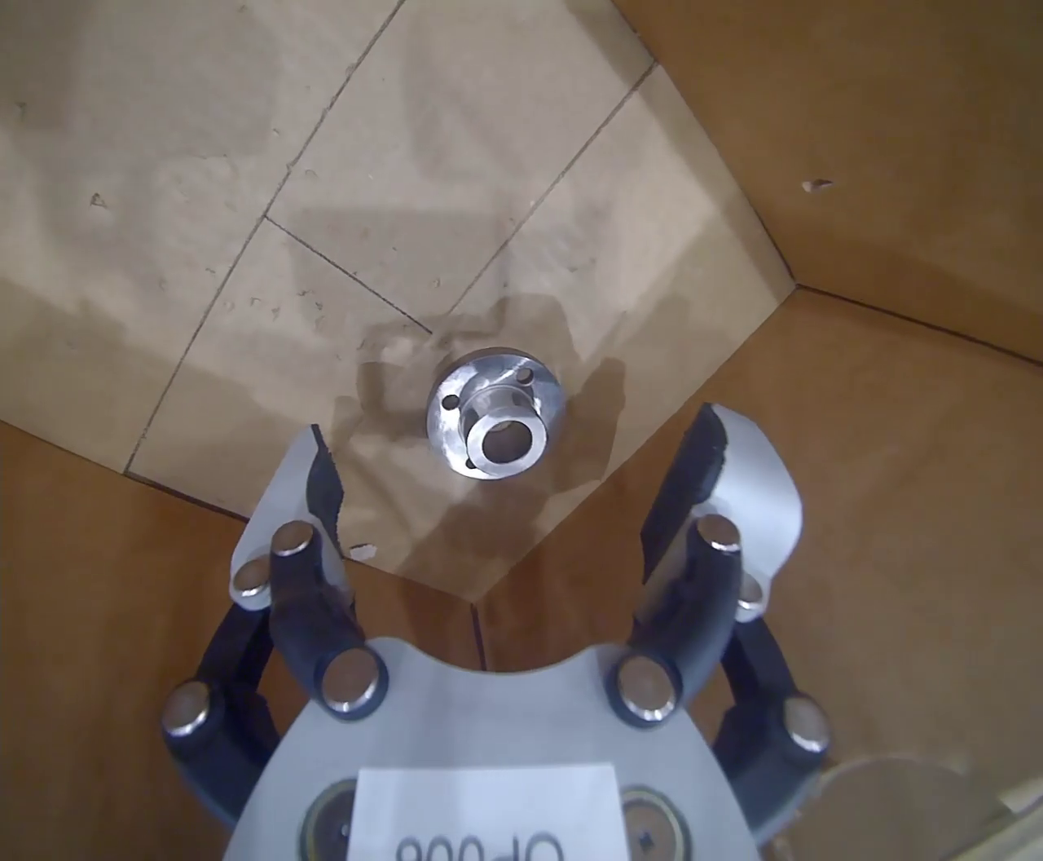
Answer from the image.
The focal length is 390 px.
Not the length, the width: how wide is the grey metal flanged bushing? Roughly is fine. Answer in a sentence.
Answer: The width of the grey metal flanged bushing is 5 centimetres.
